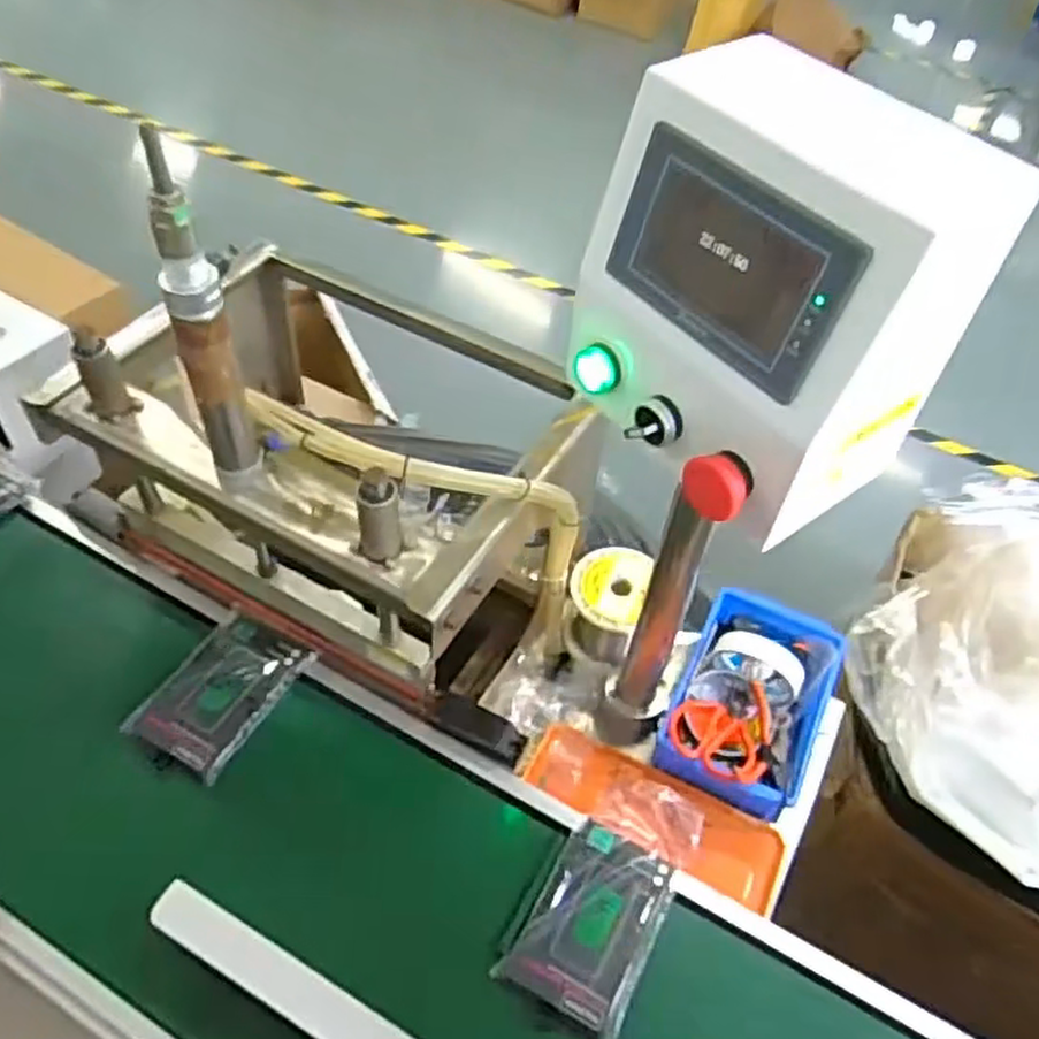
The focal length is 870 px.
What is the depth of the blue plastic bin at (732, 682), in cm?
84.4
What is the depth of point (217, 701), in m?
0.756
